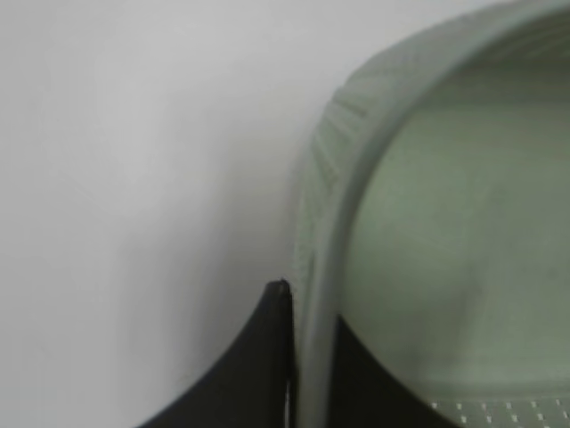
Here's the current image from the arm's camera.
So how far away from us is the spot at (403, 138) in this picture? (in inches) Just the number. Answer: 7.1
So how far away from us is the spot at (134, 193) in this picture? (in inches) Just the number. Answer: 8.7
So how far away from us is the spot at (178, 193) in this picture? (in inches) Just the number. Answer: 8.8
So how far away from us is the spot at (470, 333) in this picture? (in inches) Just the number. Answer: 7.9
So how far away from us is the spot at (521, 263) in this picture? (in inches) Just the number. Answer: 7.8
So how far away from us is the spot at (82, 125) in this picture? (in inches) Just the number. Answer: 8.5
